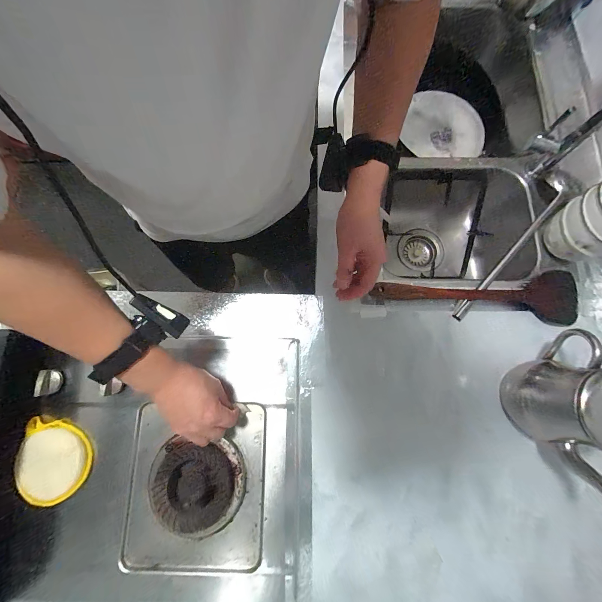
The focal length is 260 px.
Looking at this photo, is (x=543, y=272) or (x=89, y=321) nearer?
(x=89, y=321)

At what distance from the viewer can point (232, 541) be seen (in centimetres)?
40.5

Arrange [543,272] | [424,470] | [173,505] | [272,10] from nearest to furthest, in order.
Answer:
[272,10] < [173,505] < [424,470] < [543,272]

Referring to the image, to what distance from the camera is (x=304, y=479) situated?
1.382 feet

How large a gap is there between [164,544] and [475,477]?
49.9cm

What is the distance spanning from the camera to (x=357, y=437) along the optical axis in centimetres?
44.0

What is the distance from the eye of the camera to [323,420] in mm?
441

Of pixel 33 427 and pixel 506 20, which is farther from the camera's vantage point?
pixel 506 20

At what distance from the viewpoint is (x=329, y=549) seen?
0.405 metres

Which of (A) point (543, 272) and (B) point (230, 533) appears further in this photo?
(A) point (543, 272)

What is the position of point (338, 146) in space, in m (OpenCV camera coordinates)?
(0.052, -0.212, 0.364)

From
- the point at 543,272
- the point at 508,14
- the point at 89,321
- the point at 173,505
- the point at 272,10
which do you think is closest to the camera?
the point at 272,10

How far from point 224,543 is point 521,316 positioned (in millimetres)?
624

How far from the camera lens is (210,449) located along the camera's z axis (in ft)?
1.372

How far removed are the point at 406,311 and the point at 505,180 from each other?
0.376 meters

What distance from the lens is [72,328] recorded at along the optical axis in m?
0.268

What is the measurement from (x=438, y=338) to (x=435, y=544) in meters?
0.320

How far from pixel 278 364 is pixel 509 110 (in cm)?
83.9

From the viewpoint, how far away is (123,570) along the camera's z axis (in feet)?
1.291

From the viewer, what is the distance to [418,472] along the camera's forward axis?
1.406 ft

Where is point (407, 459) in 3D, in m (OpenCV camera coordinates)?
(0.173, 0.260, 0.432)

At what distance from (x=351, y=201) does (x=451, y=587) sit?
58.2 centimetres

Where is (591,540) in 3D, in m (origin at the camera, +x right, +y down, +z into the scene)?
(0.451, 0.371, 0.409)
